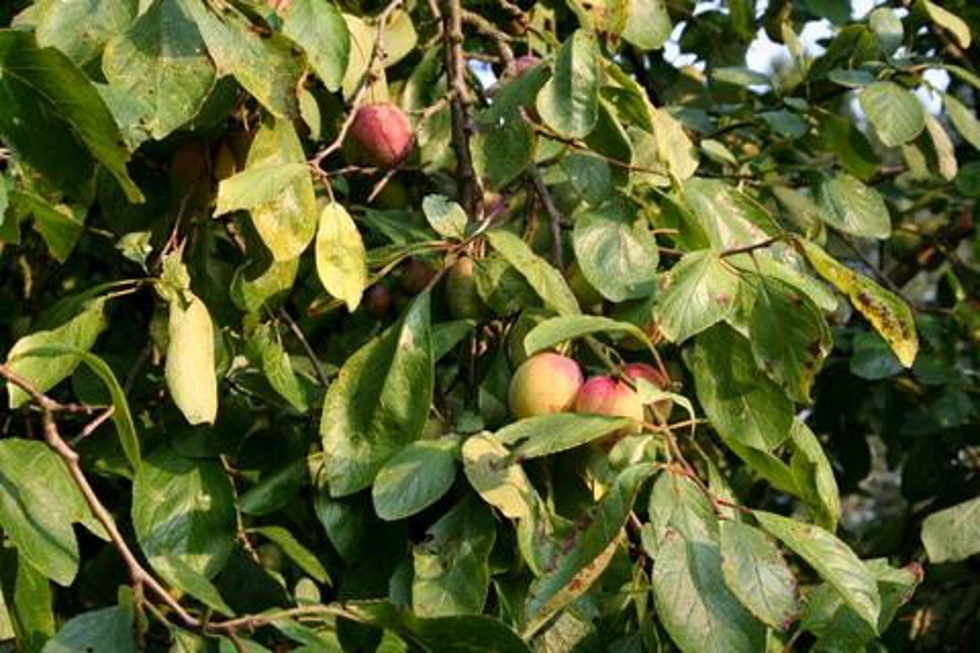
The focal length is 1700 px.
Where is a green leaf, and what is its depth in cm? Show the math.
Pixel: (378, 400)
Endpoints: (333, 494), (427, 292)
Size in pixels = sqrt((427 - 333)^2 + (494 - 292)^2) = 223 px
Physical size: about 9.4 cm
Distance = focal length * physical size / size in pixels = 1700 * 9.4 / 223 = 71.7 cm
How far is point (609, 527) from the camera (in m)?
0.64
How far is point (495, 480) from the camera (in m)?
0.67
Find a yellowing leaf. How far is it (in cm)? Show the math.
Pixel: (192, 360)
Endpoints: (186, 290), (199, 423)
Size in pixels = sqrt((199 - 186)^2 + (423 - 290)^2) = 134 px
Physical size: about 5.6 cm
Distance = focal length * physical size / size in pixels = 1700 * 5.6 / 134 = 71.0 cm
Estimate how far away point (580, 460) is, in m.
0.74
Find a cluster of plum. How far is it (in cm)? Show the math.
Pixel: (586, 396)
Endpoints: (511, 382), (670, 407)
Size in pixels = sqrt((670 - 511)^2 + (407 - 382)^2) = 161 px
Physical size: about 6.7 cm
Distance = focal length * physical size / size in pixels = 1700 * 6.7 / 161 = 70.7 cm
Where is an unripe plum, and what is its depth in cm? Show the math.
Pixel: (611, 405)
Endpoints: (593, 378), (625, 435)
Size in pixels = sqrt((625 - 593)^2 + (435 - 378)^2) = 65 px
Physical size: about 2.7 cm
Distance = focal length * physical size / size in pixels = 1700 * 2.7 / 65 = 70.6 cm
